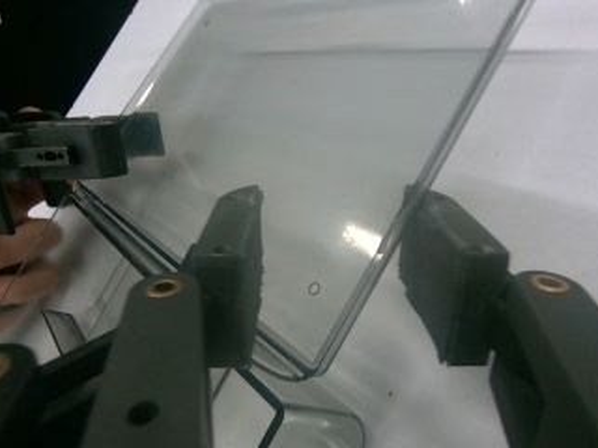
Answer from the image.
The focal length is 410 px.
> The spot at pixel [550, 294] or the point at pixel [329, 122]: which one is farther away from the camera?
The point at pixel [329, 122]
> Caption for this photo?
Robot grippers at a clear plastic container
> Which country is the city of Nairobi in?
Nairobi is in Kenya.
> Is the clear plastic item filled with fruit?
No, there is no fruit in it.
> Measure how far the spot at pixel [247, 68] and the spot at pixel [99, 103] are from each other.
Around 215 millimetres
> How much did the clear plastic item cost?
The photo can't show what the clear plastic item cost.
